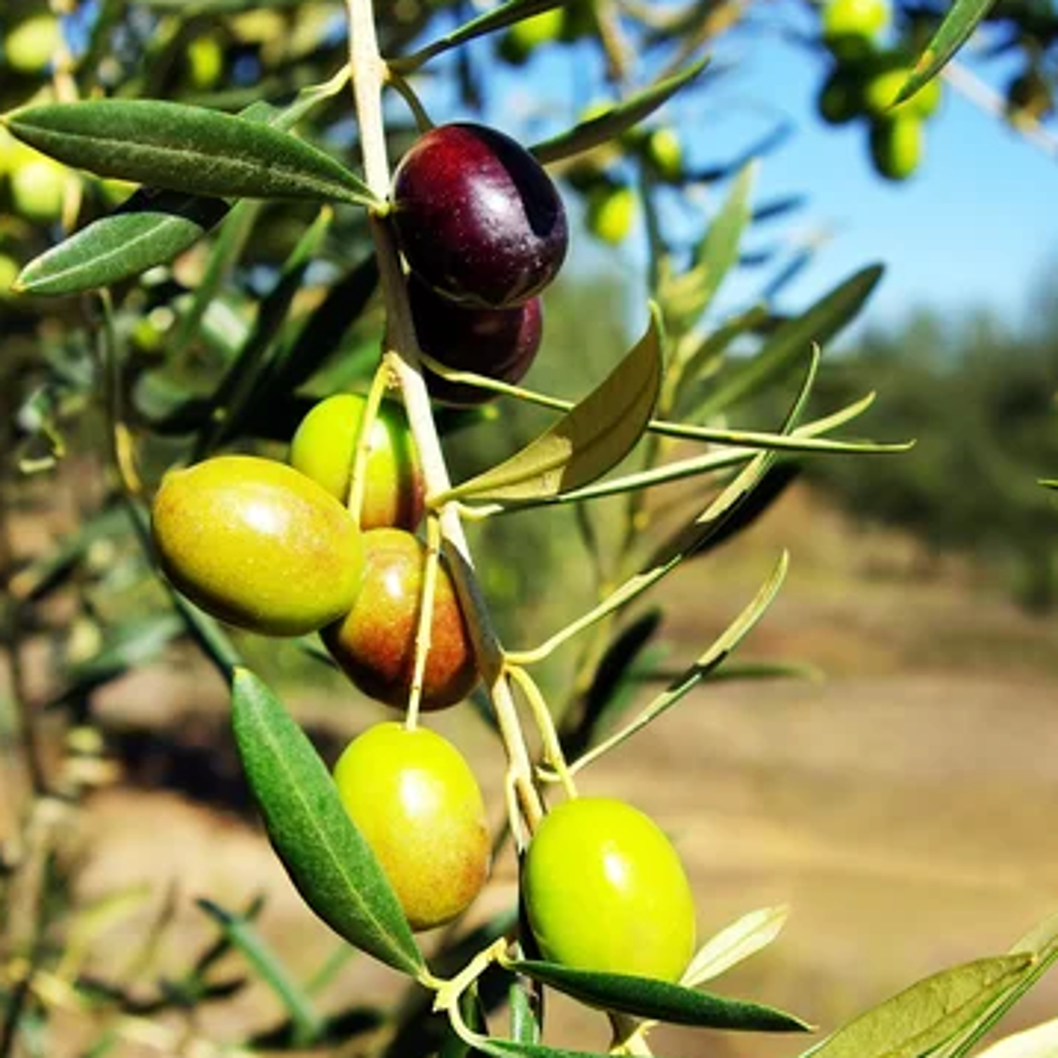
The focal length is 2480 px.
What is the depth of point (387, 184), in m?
0.282
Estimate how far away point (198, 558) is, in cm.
26.5
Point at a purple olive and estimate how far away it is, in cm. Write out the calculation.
Position in the image: (478, 216)
Opposite edges: (425, 134), (531, 296)
Span in pixels = √((531 - 425)² + (296 - 134)²) = 194 px
Physical span ≈ 2.2 cm
Distance from the camera = focal length · physical span / span in pixels = 2480 · 2.2 / 194 = 28.1 cm
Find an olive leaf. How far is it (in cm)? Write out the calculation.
Position in the image: (187, 151)
Opposite edges: (10, 119), (372, 195)
Span in pixels = √((372 - 10)² + (195 - 119)²) = 370 px
Physical span ≈ 3.9 cm
Distance from the camera = focal length · physical span / span in pixels = 2480 · 3.9 / 370 = 26.1 cm
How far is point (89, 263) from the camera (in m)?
0.269
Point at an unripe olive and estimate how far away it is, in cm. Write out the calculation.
Position in the image: (257, 546)
Opposite edges: (157, 496), (355, 593)
Span in pixels = √((355 - 157)² + (593 - 496)²) = 220 px
Physical span ≈ 2.4 cm
Distance from the camera = focal length · physical span / span in pixels = 2480 · 2.4 / 220 = 27.1 cm
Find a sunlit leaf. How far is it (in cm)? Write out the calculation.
Position in the image: (316, 829)
Opposite edges: (234, 676), (411, 974)
Span in pixels = √((411 - 234)² + (974 - 676)²) = 347 px
Physical span ≈ 3.5 cm
Distance from the camera = focal length · physical span / span in pixels = 2480 · 3.5 / 347 = 25.0 cm
